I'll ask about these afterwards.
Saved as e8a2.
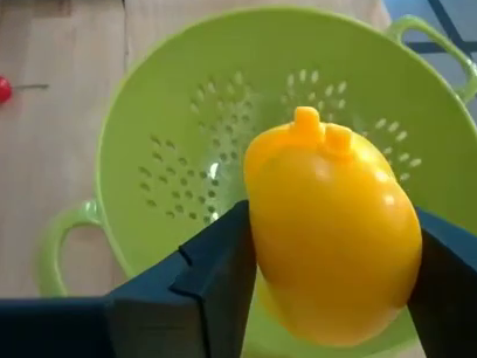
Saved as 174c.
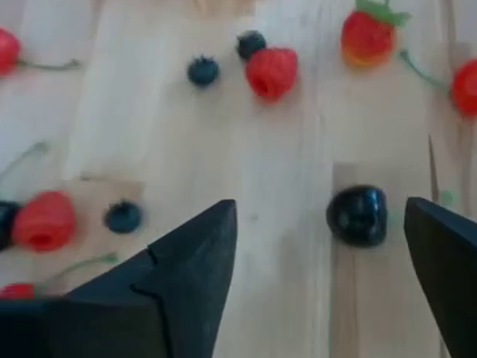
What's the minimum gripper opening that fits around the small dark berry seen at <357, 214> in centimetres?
2.4
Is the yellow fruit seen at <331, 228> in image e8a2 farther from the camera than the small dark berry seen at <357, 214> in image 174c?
no
